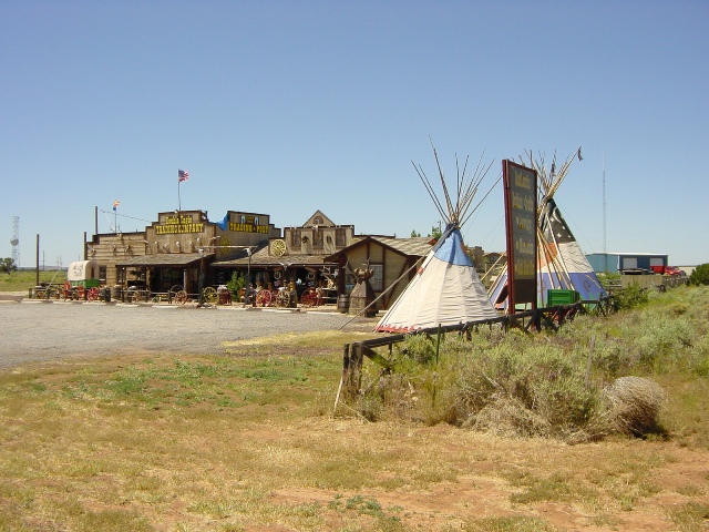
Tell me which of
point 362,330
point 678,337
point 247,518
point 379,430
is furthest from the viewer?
point 362,330

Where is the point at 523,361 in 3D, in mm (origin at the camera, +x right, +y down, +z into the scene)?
(1949, 1105, 8047)

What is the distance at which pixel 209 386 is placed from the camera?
10.6 m

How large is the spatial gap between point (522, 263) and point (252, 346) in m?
6.59

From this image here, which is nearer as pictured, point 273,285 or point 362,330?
point 362,330

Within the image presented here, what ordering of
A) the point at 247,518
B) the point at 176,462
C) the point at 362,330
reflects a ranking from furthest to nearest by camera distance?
1. the point at 362,330
2. the point at 176,462
3. the point at 247,518

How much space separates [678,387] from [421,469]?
4.88 metres

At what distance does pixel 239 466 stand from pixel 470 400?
117 inches

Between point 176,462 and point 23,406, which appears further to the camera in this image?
point 23,406

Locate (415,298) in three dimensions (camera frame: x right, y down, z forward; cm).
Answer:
(160, 85, 1819)

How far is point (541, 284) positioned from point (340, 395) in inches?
575

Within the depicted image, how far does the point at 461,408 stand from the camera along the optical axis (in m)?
8.21

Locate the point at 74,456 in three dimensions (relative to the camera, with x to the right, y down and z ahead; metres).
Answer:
(-2.71, 1.84, 6.76)

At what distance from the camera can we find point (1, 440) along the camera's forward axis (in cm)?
721

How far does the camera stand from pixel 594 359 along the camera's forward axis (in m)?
10.0

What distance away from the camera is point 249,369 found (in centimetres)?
1230

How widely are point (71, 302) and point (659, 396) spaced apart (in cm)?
3556

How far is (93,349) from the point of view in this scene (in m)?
15.4

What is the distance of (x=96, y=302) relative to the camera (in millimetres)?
37031

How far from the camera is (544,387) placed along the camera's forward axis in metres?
7.59

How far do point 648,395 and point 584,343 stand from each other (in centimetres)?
519

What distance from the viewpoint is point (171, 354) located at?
47.8 feet

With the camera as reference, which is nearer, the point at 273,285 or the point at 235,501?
the point at 235,501
